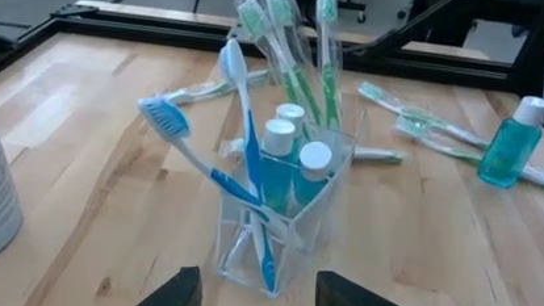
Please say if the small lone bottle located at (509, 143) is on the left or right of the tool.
right
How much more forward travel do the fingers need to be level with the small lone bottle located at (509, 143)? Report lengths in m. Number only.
0.321
